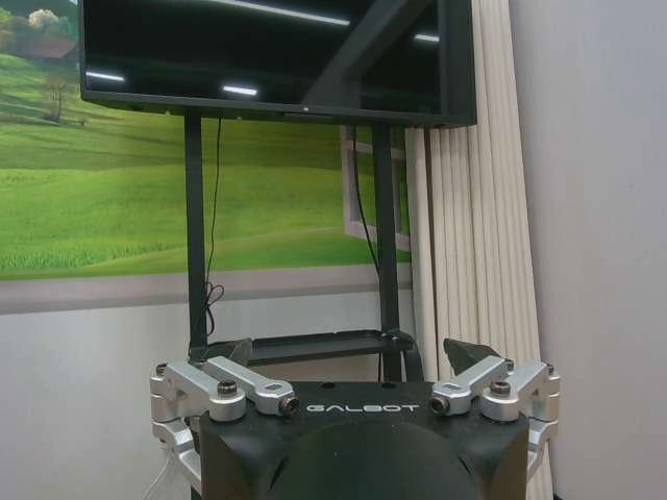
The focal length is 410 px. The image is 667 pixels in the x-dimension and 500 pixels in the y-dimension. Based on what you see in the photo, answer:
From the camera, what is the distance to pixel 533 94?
1210mm

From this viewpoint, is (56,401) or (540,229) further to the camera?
(540,229)

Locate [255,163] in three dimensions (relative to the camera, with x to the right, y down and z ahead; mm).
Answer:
(-209, -261, 1168)

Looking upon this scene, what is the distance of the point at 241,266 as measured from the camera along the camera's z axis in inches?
45.37

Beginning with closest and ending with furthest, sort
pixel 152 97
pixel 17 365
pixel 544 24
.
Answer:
pixel 152 97
pixel 17 365
pixel 544 24

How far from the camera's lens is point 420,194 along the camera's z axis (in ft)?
3.800

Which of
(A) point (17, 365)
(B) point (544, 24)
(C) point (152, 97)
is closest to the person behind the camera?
(C) point (152, 97)

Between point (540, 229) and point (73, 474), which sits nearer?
point (73, 474)

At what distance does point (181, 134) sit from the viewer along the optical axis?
1119 millimetres

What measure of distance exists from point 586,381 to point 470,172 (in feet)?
2.164

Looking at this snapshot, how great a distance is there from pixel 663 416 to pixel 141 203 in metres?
1.372

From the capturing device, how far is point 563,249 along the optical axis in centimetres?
114.1

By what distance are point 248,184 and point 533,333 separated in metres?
0.945

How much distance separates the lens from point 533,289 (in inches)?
47.63

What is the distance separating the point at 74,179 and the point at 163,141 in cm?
24.6

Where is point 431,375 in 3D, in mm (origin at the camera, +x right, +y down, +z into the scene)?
(290, 343, 1141)

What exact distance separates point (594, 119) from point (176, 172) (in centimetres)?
110.9

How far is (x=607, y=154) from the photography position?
39.62 inches

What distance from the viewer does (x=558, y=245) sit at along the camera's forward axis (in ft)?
3.791

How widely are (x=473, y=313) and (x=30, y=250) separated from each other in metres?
1.197

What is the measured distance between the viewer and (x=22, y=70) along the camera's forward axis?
3.371 feet

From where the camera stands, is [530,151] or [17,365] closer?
[17,365]

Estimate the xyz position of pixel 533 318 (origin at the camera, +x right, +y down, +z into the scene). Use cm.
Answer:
(61.0, 19.3, 120.6)
